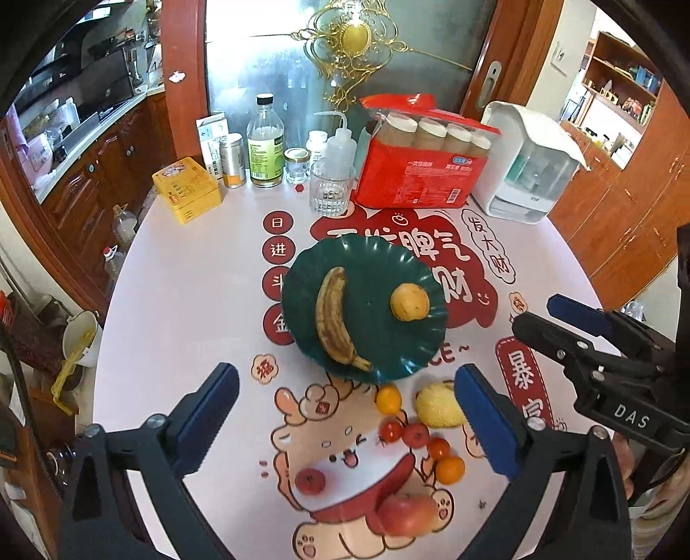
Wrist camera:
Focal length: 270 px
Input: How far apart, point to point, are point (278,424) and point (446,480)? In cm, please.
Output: Measured point to point, point (278,424) and point (446,480) are 21.7 cm apart.
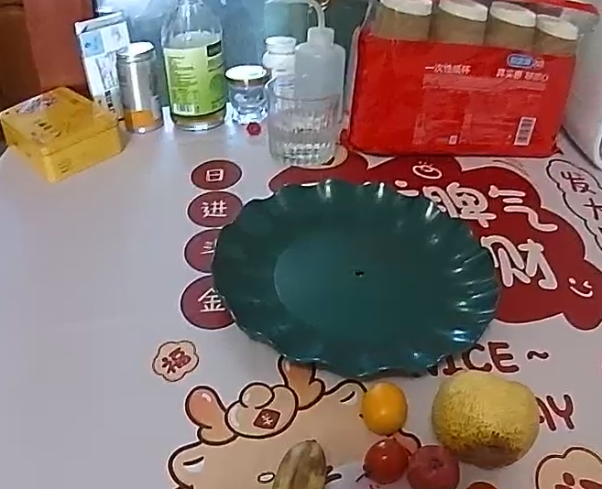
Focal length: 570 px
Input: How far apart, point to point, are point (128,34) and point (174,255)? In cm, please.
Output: Measured point to point, point (128,34) and point (174,255) are 39.2 cm apart.
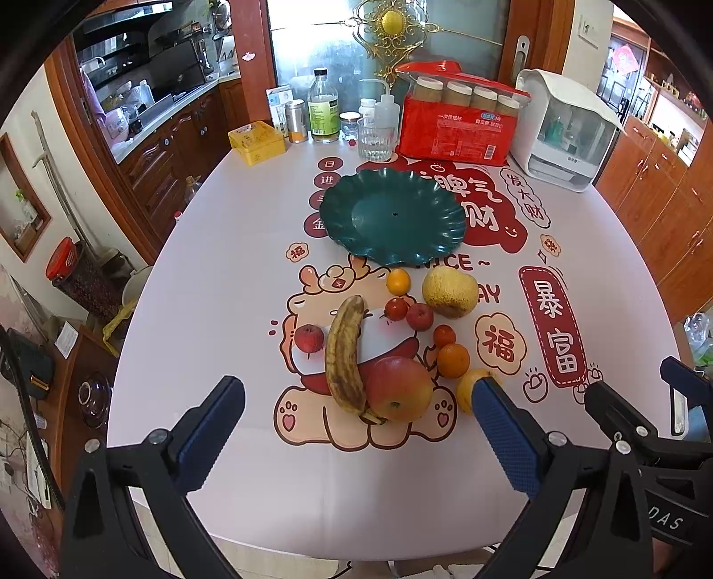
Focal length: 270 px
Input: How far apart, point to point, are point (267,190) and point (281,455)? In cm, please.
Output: Measured point to point, point (267,190) and point (281,455) are 47.0 cm apart.
